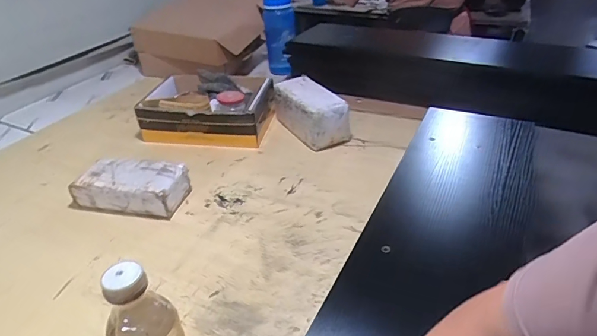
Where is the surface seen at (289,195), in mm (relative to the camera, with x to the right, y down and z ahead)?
(-18, 57, 838)

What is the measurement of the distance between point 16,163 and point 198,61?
26.90 inches

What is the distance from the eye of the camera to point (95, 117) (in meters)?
1.193

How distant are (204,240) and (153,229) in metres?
0.118

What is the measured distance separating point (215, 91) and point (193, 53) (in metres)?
0.380

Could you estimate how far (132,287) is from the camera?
15.05 inches

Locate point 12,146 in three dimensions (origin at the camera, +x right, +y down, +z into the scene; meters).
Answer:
(-0.764, -0.058, 1.079)

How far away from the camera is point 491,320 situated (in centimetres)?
29.2

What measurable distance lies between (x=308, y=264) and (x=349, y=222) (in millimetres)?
131

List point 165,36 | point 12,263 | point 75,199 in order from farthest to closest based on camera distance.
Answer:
point 165,36, point 75,199, point 12,263

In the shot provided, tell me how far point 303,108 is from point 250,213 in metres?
0.318

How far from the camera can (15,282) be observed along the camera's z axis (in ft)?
2.230

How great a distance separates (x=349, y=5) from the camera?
269.1 centimetres

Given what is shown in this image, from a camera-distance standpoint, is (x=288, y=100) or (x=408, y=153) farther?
(x=288, y=100)

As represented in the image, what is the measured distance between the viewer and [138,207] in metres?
0.795

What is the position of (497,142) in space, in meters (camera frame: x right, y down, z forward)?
(0.385, -0.049, 0.785)

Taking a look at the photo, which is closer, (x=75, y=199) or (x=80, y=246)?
(x=80, y=246)

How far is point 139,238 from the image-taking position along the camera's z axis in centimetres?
76.2

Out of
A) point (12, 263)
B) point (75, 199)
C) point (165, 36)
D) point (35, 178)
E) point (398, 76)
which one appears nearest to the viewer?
point (12, 263)

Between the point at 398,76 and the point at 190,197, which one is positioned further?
the point at 398,76

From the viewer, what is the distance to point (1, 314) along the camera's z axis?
0.618 m

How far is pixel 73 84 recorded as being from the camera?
1.552 metres

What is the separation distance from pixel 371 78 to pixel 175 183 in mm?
639
